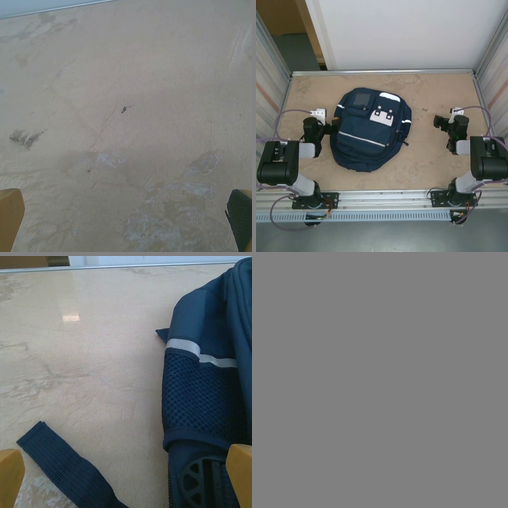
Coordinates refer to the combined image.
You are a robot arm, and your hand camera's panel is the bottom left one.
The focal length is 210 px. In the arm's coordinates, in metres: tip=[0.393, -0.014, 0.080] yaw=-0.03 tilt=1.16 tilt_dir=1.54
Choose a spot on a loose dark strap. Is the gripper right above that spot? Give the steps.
Loose dark strap: at (66, 466)
Spot straight below the gripper: (123, 489)
Error right in the picture ≈ -0.041 m
Error up in the picture ≈ 0.014 m
Picture right, in the arm's axes = (cos(yaw), sin(yaw)) = (cos(-0.03), sin(-0.03)) = (1.000, -0.030)
Picture up, in the arm's axes = (-sin(yaw), cos(yaw)) = (0.030, 1.000)
Move = error right · picture right + error up · picture up = -0.041 · (1.000, -0.030) + 0.014 · (0.030, 1.000) = (-0.041, 0.015) m
Target = tip + move = (0.393, -0.014) + (-0.041, 0.015) = (0.352, 0.001) m
Length of the move = √((-0.041)² + 0.015²) = 0.044 m
Lined up (within 0.02 m)? 0.044 ≥ 0.02, so no
